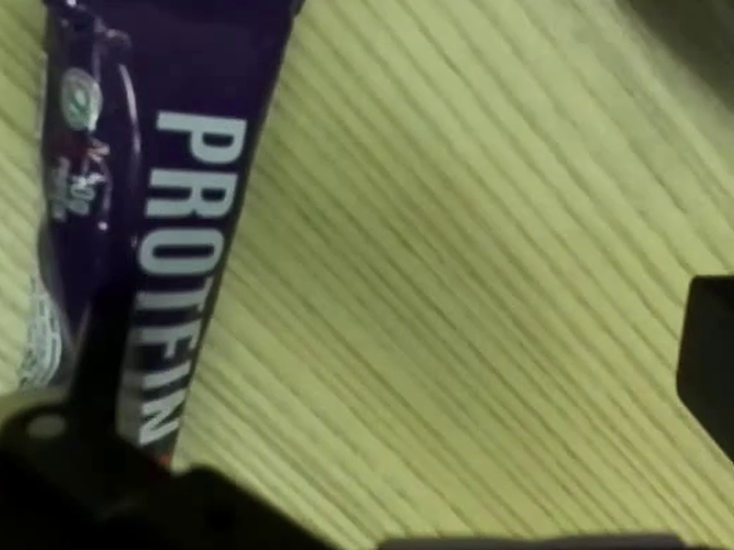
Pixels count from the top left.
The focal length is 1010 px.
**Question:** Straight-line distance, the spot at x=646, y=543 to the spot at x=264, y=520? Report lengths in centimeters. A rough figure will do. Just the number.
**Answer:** 4

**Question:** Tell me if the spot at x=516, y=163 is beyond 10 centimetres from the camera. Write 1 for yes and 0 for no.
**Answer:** 1

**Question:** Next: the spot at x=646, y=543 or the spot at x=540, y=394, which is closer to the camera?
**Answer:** spot at x=646, y=543

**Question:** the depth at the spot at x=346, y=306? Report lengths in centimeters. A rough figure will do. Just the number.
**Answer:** 20

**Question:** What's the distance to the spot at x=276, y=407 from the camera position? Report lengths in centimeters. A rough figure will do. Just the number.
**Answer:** 21

